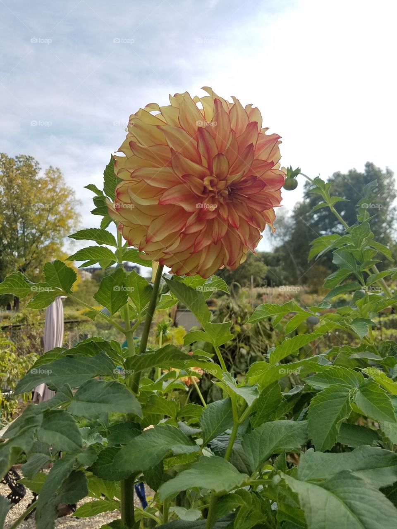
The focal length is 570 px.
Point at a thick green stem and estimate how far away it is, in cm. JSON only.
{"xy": [147, 325], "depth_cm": 80.1}
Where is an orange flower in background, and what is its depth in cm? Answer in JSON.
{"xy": [197, 182], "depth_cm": 80.2}
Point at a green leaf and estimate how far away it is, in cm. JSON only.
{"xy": [66, 372], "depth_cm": 73.0}
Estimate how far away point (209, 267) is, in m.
0.813
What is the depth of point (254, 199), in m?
0.840
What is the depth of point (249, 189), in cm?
83.0
